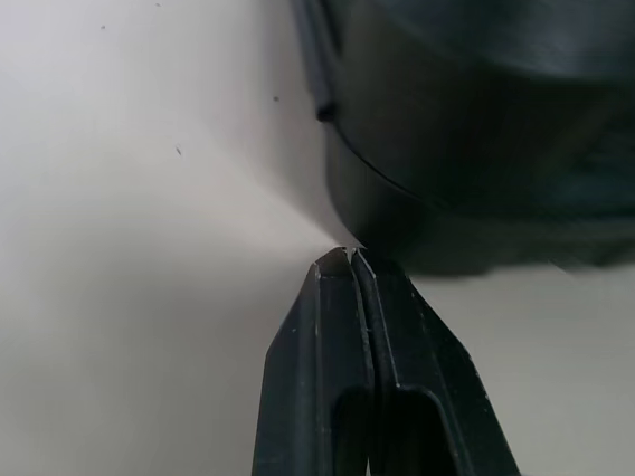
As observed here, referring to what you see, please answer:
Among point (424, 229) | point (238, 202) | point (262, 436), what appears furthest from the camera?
point (238, 202)

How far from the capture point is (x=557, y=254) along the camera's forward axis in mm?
88

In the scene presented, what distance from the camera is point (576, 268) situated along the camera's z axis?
96mm

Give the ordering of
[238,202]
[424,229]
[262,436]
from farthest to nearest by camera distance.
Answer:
[238,202], [424,229], [262,436]

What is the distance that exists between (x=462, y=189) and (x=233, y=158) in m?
0.059

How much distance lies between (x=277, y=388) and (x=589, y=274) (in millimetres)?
75

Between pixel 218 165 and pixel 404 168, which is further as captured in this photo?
pixel 218 165

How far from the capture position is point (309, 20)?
9.0 cm

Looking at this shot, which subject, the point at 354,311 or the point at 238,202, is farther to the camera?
the point at 238,202

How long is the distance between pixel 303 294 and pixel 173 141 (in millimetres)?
57

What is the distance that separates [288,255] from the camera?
0.326ft

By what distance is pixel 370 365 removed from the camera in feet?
0.203

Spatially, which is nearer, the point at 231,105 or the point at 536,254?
the point at 536,254

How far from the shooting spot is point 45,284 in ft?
0.295

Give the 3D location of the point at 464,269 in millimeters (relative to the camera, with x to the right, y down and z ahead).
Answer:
(31, 7, 93)

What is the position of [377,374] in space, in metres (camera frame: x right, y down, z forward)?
(0.008, 0.019, 0.062)

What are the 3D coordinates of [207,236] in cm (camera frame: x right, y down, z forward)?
(-2.5, 0.0, 9.9)

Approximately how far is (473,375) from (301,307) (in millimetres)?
28

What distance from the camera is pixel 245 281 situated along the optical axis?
95 mm

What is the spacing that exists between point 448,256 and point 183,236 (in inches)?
2.23

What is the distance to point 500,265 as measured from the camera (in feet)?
0.301

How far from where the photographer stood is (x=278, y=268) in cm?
9.8
